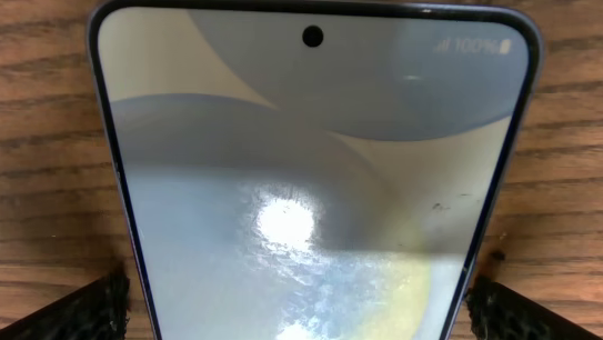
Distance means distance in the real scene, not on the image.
Distance (pixel (313, 71), pixel (520, 217)) = 5.9 cm.
Distance (pixel (413, 279), pixel (72, 127)) = 8.1 cm.
Distance (pixel (57, 150), pixel (475, 277)) = 10.2 cm.
camera-to-pixel (57, 150) distance = 7.6 cm.
camera depth of pixel (520, 217) = 8.1 cm.
